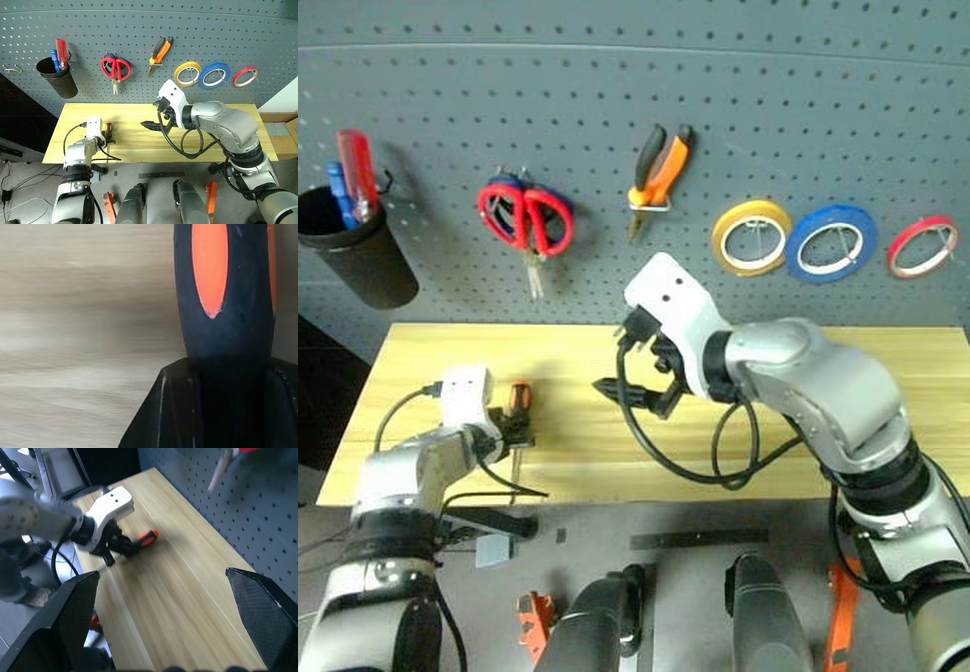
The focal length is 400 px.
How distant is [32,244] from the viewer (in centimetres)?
12.1

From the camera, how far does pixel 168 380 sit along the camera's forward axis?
0.083 meters

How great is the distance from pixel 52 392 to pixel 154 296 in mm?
40

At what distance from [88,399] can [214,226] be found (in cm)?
6.0

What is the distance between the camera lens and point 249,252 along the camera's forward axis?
84 mm

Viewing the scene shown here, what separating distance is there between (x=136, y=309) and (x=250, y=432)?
0.157 feet

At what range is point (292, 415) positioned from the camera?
70 mm

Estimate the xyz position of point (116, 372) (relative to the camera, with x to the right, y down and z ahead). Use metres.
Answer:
(-0.009, 0.010, 0.114)

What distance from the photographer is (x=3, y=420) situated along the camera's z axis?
11.6 centimetres

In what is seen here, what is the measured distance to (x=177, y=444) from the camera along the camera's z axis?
0.067 meters

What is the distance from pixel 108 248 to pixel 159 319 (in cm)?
2.6

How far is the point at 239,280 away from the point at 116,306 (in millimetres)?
43

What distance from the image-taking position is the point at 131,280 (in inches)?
4.54

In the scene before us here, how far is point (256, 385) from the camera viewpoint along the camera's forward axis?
8.6 centimetres

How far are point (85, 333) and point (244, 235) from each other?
55 millimetres

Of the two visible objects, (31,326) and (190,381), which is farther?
(31,326)

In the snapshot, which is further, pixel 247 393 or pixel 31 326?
pixel 31 326

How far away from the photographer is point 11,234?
0.122 m

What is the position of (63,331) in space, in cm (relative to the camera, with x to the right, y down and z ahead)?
(-2.4, -0.1, 11.7)

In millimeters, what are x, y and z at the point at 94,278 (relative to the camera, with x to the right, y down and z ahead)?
(-16, -17, 117)

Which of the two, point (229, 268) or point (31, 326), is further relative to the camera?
point (31, 326)
